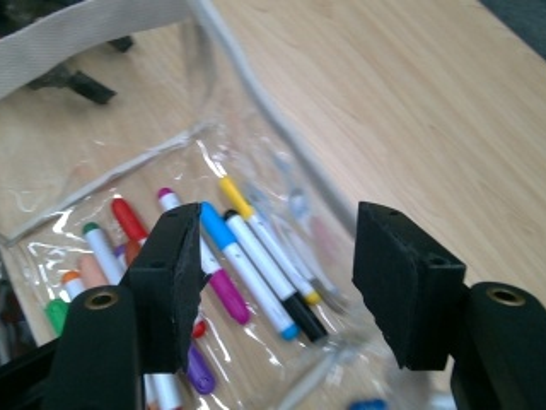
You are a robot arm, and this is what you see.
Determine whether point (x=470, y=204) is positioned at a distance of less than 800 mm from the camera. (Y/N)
Y

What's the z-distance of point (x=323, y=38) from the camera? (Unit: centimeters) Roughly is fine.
It's 43 cm away.

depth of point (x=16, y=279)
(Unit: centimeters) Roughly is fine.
I'd estimate 29 cm.

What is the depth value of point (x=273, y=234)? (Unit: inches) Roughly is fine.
About 12 in.

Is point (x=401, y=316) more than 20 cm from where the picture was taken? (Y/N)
N

